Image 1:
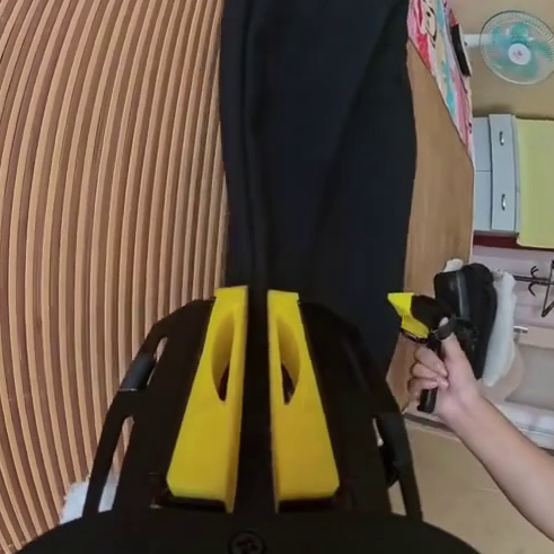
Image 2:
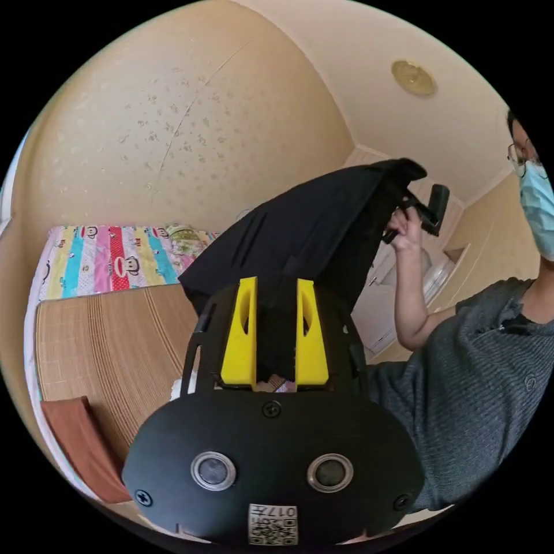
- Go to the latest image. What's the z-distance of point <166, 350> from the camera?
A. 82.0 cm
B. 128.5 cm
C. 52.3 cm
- C
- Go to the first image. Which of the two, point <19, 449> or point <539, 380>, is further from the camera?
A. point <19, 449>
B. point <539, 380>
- B
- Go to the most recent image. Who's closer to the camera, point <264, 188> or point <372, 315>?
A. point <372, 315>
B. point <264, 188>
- B
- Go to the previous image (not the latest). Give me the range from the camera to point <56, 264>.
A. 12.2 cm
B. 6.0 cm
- A
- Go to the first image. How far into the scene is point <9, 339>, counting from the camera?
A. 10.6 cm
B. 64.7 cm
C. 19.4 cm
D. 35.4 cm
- A
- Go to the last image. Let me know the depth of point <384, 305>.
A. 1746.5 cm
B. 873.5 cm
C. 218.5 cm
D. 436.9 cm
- C
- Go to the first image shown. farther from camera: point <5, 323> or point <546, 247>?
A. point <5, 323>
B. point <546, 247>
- B
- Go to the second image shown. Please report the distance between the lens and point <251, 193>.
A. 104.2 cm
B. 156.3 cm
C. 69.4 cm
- B
